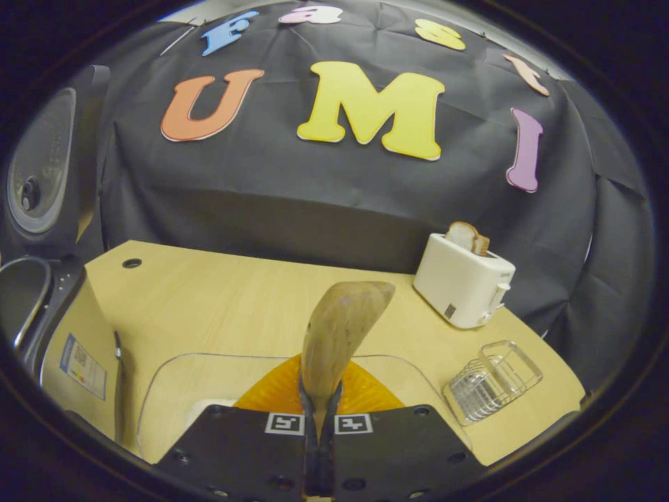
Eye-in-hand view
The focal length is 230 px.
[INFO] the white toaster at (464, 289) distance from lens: 39.4cm.
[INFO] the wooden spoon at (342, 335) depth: 8.9cm.
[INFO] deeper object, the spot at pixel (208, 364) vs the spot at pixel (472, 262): The spot at pixel (472, 262).
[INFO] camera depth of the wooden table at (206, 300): 36.0cm.
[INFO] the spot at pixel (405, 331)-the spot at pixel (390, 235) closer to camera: The spot at pixel (405, 331).
